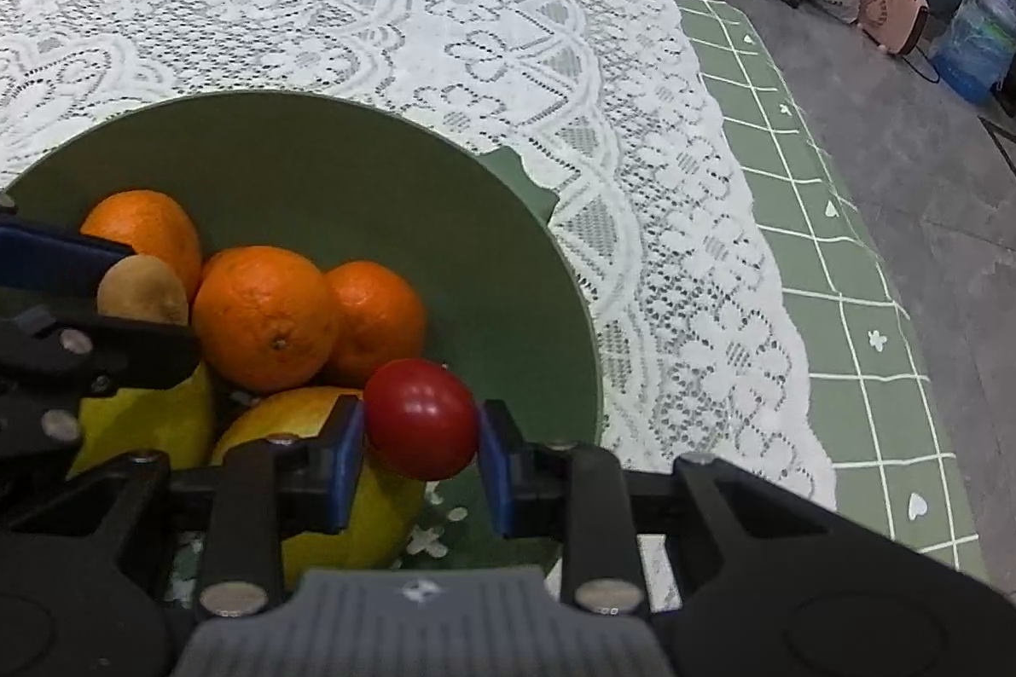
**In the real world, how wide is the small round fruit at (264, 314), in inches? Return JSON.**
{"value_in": 1.7}

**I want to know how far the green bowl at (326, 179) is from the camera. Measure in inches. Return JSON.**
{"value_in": 9.0}

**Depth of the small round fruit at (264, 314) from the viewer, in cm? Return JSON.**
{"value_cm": 17.8}

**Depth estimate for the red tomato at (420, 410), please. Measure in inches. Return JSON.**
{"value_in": 5.5}

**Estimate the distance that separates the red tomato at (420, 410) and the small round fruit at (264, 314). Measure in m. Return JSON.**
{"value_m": 0.062}

